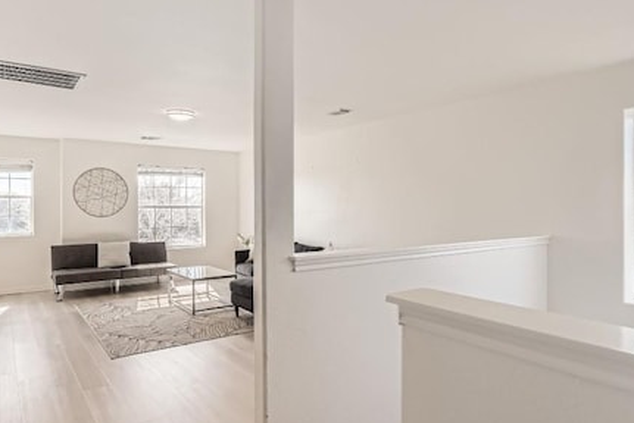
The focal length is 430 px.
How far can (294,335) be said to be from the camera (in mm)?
2143

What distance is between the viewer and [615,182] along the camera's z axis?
129 inches

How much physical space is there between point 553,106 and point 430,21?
1.81m

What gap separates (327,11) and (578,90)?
241 centimetres

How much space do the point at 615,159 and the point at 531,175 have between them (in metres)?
0.70

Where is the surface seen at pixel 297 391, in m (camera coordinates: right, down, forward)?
(-0.09, 0.91, 2.16)

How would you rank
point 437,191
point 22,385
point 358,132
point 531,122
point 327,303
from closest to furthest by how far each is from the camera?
point 327,303, point 22,385, point 531,122, point 437,191, point 358,132

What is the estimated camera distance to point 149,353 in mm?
3963

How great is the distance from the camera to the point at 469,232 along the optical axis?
4398 mm

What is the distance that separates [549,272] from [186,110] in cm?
410

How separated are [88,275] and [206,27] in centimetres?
495

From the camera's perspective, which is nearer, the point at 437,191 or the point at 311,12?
the point at 311,12

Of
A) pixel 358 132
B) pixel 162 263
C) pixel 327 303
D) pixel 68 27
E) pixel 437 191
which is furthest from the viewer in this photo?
pixel 162 263

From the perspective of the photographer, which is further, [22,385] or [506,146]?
[506,146]

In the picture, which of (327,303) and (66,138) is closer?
(327,303)

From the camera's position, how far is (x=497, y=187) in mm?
4144

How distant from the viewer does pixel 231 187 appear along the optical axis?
8558 millimetres

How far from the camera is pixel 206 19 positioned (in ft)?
8.52

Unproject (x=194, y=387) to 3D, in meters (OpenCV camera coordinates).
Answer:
(-0.90, 1.31, 3.22)

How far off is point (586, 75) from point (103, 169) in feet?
22.6

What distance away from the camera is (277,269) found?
2.09 metres

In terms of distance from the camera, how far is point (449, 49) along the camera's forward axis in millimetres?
3071

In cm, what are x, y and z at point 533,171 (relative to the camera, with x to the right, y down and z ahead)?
(199, -37, 384)
